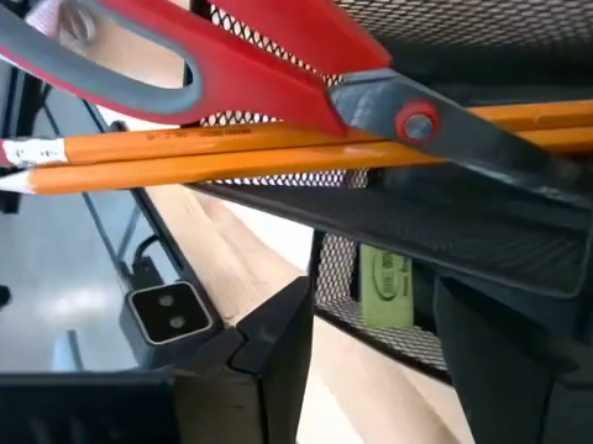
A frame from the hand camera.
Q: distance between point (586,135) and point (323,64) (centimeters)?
Roughly 7.3 centimeters
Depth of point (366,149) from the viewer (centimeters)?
Roughly 10.5 centimeters
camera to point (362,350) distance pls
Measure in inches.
Roughly 7.7 inches
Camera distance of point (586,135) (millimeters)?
Roughly 99 millimeters
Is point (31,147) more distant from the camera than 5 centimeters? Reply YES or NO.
YES
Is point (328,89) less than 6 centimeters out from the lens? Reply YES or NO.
NO
